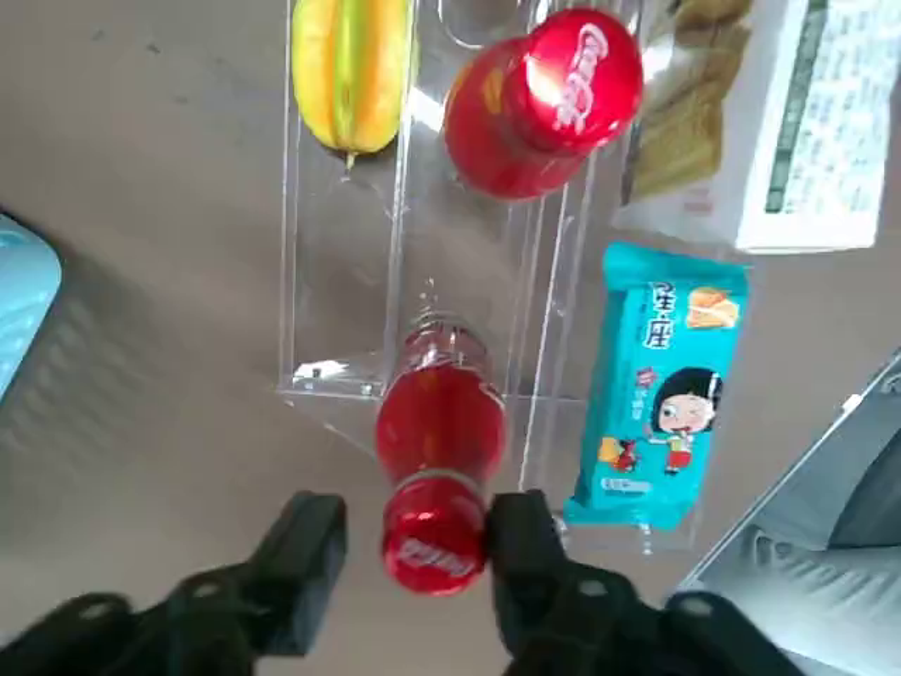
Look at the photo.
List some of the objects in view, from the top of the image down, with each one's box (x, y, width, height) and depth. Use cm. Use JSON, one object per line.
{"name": "clear plastic tray", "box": [279, 0, 362, 508], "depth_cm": 37.4}
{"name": "white snack package", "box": [615, 0, 286, 254], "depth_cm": 12.7}
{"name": "red soda bottle", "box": [443, 8, 200, 191], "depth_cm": 11.6}
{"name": "light blue plastic container", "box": [0, 214, 62, 186], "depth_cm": 33.2}
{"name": "blue snack packet", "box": [565, 244, 183, 286], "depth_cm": 20.4}

